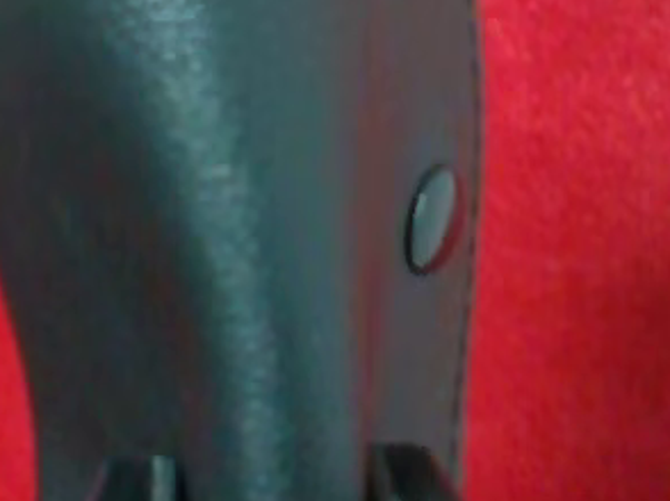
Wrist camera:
What distance separates the point at [233, 235] from the camera?
Answer:
0.093 m
Where along the depth axis is the point at [206, 183], counting from the camera?
Answer:
0.092 m
How far is the black case located at [169, 64] from me, looking through this camera?
Answer:
0.090 m
Guess how far the point at [260, 226] is from the lens.
Answer:
0.093 m
Distance of the point at [488, 21] from the lens?
Answer:
0.327 m
does the point at [472, 383] sit further than 0.1 m away from the lens
(yes/no)
Answer:
yes
Let me know the depth of the point at [507, 310].
Answer:
0.316 m
